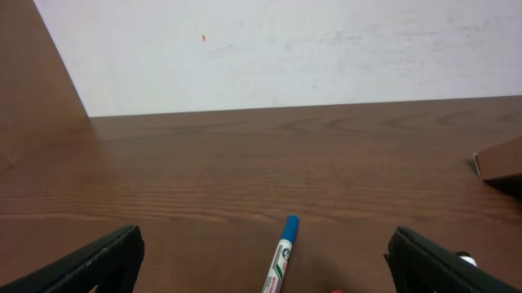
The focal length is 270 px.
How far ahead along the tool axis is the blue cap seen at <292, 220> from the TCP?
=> About 7 in, forward only.
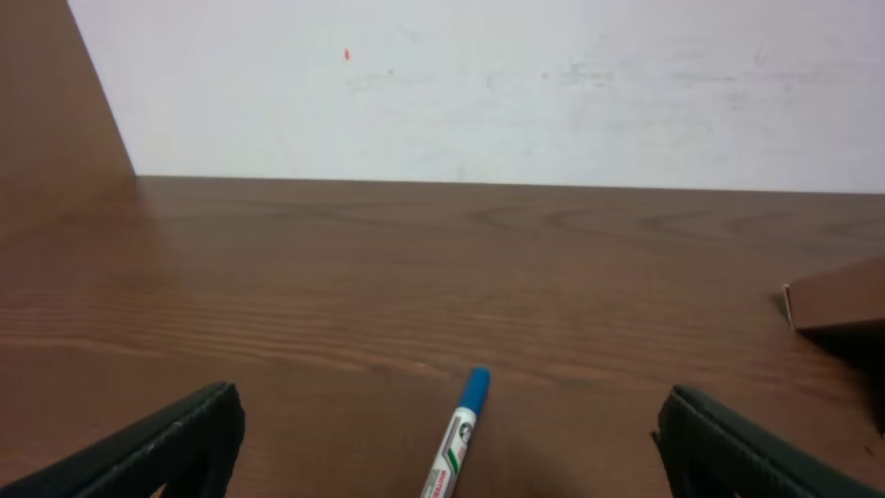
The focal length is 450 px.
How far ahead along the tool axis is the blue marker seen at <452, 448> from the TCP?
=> About 4 in, forward only.
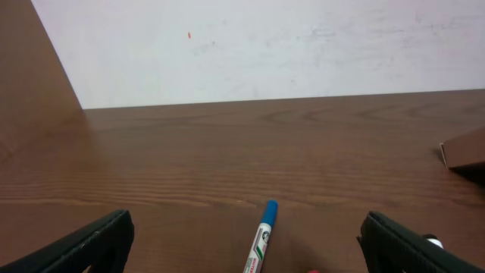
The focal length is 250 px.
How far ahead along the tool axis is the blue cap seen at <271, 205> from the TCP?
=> About 7 in, forward only.
